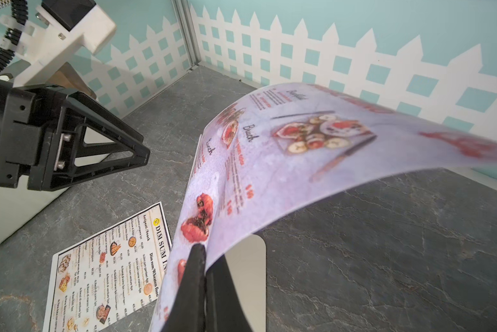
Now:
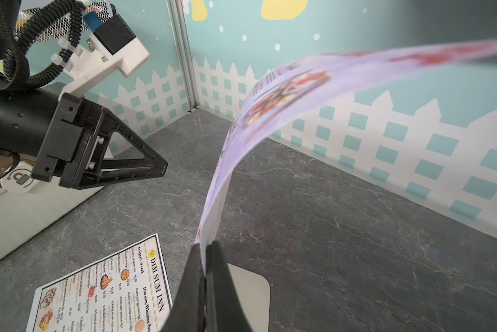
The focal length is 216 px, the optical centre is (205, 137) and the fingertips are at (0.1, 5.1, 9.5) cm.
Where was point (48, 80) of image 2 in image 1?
out of view
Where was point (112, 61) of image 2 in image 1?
[71, 39]
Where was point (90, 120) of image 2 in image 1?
[55, 113]
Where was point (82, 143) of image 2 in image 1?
[44, 143]
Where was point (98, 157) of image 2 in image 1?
[69, 154]
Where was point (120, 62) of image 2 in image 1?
[80, 39]
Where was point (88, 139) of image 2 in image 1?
[51, 139]
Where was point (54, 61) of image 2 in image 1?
[0, 45]
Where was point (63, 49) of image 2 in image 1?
[9, 29]
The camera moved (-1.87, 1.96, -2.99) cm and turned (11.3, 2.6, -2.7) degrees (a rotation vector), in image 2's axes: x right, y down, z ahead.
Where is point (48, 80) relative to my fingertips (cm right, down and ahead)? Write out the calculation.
Match in image 1: out of view, so can't triangulate
Estimated depth ≈ 19.0 cm
Right of the camera ≈ -13.8 cm
Down from the camera ≈ -4.7 cm
Offset = (right, down, depth) − fingertips = (-13.8, -4.7, 19.0) − (0.1, 5.1, 9.5) = (-13.9, -9.8, 9.5) cm
Would closing now pinch that exact spot? no
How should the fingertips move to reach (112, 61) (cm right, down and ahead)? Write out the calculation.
Match in image 1: (71, 39)
Lens distortion: small
Corrected for the turn = (71, 39) rotated by (-11.3, -2.6, 2.7) degrees = (71, 79)
Parallax in x = 71 − 112 = -41 px
Pixels from centre = 71 − 205 = -134 px
Depth = (focal length × move right − pixels from centre × move ahead) ÷ parallax = (216 × (-1.87) − (-134) × (-2.99)) ÷ (-41) = (-403.92 − 400.66) ÷ (-41) = -804.58 ÷ (-41) = 19.6 cm
Right of the camera ≈ -8.4 cm
Down from the camera ≈ -6.4 cm
Offset = (right, down, depth) − fingertips = (-8.4, -6.4, 19.6) − (0.1, 5.1, 9.5) = (-8.5, -11.5, 10.1) cm
Would closing now pinch that exact spot? no
